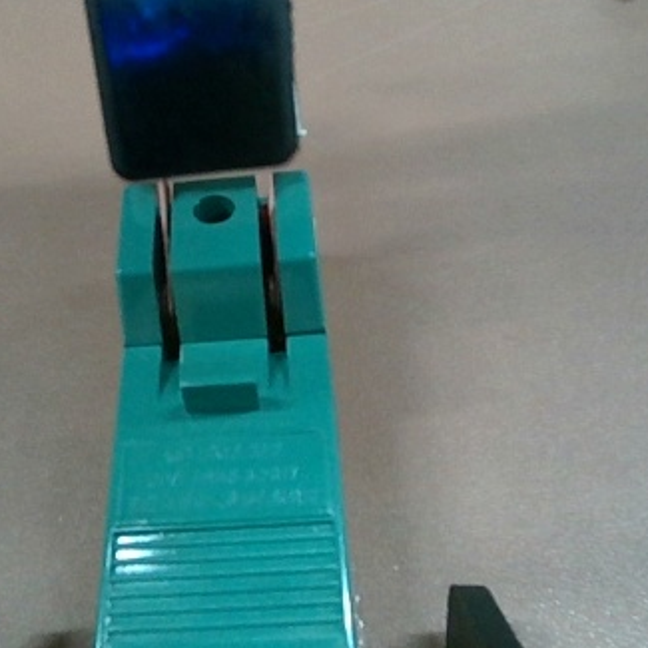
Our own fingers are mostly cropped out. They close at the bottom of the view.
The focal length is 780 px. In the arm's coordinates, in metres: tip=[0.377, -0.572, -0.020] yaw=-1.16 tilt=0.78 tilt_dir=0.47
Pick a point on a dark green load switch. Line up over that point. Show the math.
Dark green load switch: pixel (224, 527)
Spot straight below the gripper: (220, 629)
Error right in the image ≈ 0.006 m
Error up in the image ≈ 0.002 m
Image right, in the arm's axes = (cos(yaw), sin(yaw)) = (cos(-1.16), sin(-1.16)) = (0.399, -0.917)
Image up, in the arm's axes = (-sin(yaw), cos(yaw)) = (0.917, 0.399)
Move = error right × image right + error up × image up = 0.006 × (0.399, -0.917) + 0.002 × (0.917, 0.399) = (0.004, -0.005) m
New position = tip + move = (0.377, -0.572) + (0.004, -0.005) = (0.381, -0.577) m
Length of the move = √(0.004² + (-0.005)²) = 0.006 m
Lined up already (within 0.02 m)? 0.006 < 0.02, so yes
